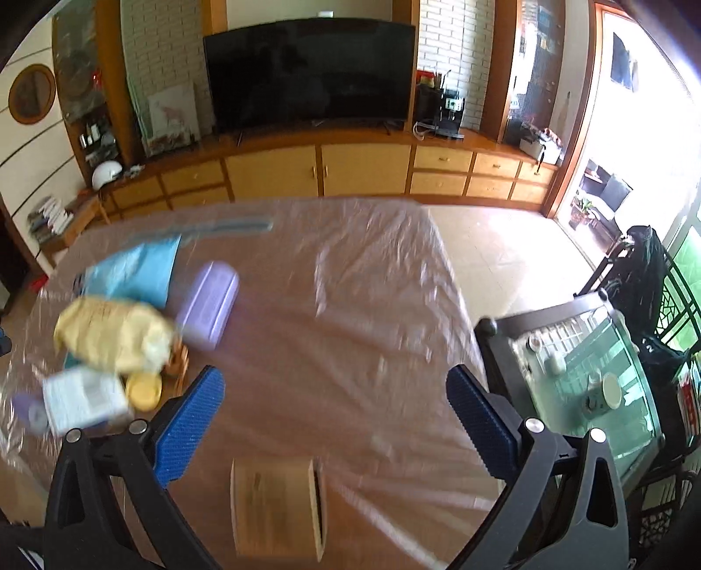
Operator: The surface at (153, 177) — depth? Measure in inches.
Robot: Around 52.7in.
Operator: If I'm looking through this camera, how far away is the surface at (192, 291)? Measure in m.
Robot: Depth: 0.209m.
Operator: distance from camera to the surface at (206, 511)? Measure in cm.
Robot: Looks like 13.0cm.
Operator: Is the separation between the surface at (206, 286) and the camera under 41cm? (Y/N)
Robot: Y
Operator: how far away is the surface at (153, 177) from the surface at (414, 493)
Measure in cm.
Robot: Just about 195.6cm.
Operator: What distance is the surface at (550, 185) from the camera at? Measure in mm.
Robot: Around 1598mm.
